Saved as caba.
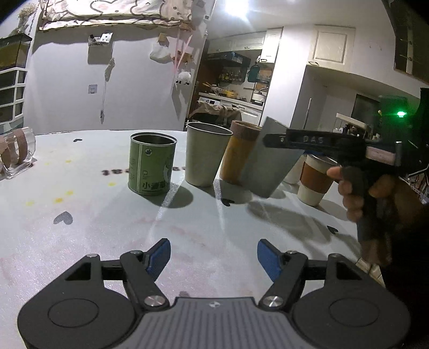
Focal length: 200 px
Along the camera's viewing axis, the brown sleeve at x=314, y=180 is 38.4 cm out.
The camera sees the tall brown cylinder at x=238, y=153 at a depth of 38.5 cm.
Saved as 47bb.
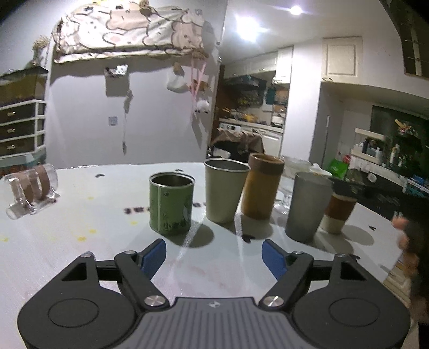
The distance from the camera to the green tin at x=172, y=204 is 30.1 cm.
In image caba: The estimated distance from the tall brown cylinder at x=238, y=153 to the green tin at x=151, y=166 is 17.7 cm.
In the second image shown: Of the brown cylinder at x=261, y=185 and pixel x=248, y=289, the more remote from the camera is the brown cylinder at x=261, y=185.
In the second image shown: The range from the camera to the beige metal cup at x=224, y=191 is 34.8 cm.
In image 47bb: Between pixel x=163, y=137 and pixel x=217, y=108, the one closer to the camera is pixel x=163, y=137.
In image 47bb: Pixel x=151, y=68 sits 104.6 cm from the camera.
